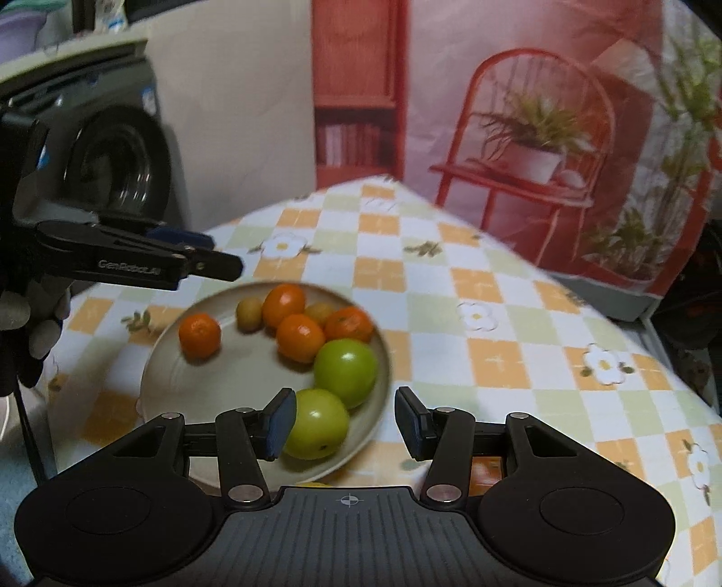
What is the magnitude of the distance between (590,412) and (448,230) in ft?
0.995

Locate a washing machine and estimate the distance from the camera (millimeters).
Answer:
[122, 163], 885 millimeters

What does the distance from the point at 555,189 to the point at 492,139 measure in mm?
215

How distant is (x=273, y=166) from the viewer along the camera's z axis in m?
1.075

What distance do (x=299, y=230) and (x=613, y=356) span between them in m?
0.414

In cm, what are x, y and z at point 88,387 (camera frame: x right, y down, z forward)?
(-24.6, 6.7, 24.7)

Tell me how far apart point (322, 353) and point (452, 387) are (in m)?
0.113

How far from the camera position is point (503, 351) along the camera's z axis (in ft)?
0.954

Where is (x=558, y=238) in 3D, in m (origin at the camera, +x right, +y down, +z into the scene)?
(0.589, -0.215, 0.779)

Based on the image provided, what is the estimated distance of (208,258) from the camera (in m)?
0.203

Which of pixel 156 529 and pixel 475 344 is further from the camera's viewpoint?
pixel 475 344

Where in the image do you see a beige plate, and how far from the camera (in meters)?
[154,375], 0.238 meters

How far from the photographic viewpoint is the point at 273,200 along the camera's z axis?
1.166 metres

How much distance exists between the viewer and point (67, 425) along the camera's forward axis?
21.6 centimetres

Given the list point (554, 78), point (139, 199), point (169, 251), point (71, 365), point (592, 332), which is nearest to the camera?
point (169, 251)

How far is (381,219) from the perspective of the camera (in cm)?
45.4

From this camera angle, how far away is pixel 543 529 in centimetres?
4.2

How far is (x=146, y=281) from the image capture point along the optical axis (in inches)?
6.00

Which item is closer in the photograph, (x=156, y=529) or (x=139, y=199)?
(x=156, y=529)
